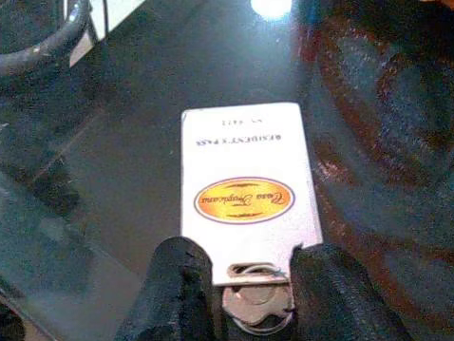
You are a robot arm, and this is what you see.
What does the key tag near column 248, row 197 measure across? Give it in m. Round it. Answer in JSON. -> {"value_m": 0.04}
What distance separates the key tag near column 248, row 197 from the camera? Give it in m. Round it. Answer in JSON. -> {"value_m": 0.13}
